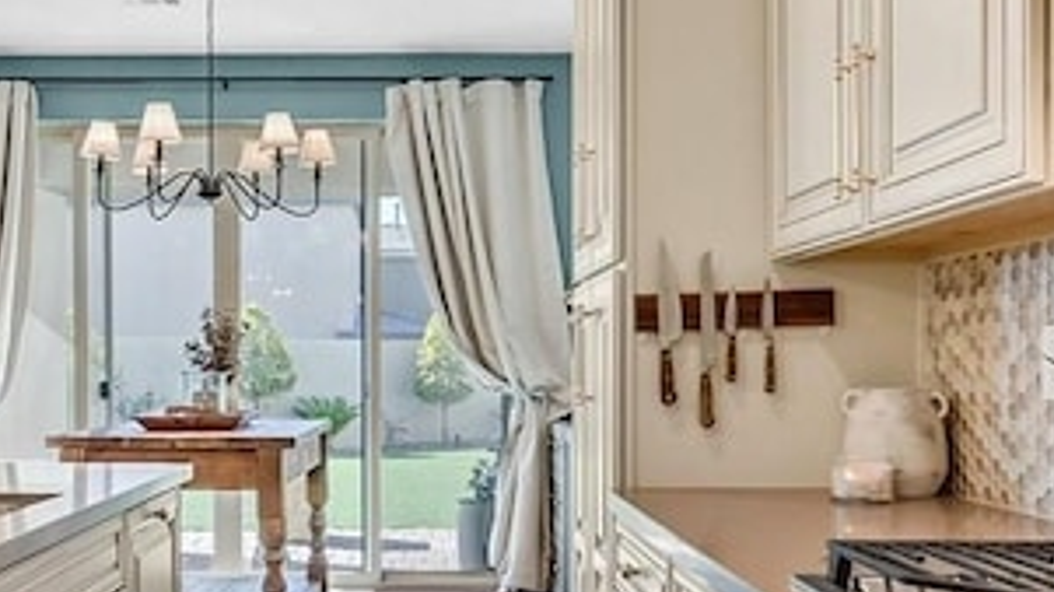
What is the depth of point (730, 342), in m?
2.459
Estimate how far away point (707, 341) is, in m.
2.453
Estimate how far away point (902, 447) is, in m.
2.312
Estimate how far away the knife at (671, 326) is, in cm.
245.5
